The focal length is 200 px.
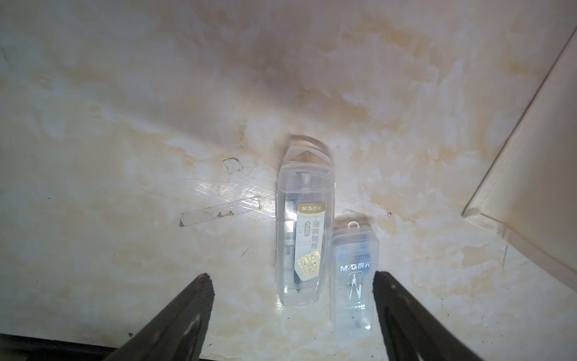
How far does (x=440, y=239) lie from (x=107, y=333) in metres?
0.345

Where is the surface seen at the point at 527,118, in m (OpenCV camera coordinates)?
(0.188, -0.041, 0.159)

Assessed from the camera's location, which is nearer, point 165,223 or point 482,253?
point 165,223

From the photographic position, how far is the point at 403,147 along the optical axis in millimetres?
158

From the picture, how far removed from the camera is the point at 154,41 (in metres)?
0.120

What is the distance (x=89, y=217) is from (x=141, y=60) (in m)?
0.122

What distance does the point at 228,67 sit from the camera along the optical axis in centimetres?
12.8

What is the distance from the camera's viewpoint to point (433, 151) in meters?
0.162

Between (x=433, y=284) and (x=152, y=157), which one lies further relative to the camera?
(x=433, y=284)

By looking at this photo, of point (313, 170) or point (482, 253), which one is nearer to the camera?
point (313, 170)

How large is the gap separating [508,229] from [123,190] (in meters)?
0.315

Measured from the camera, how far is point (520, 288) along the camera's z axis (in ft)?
0.772

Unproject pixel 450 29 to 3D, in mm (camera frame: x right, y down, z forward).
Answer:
(106, -89, 132)

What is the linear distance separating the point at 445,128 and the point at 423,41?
0.063m

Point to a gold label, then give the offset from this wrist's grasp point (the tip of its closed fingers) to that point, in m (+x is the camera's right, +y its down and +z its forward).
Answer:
(304, 240), offset (0.012, -0.001, 0.066)

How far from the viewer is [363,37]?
0.423 feet

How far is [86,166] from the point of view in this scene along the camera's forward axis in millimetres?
143

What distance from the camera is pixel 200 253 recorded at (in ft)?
0.584
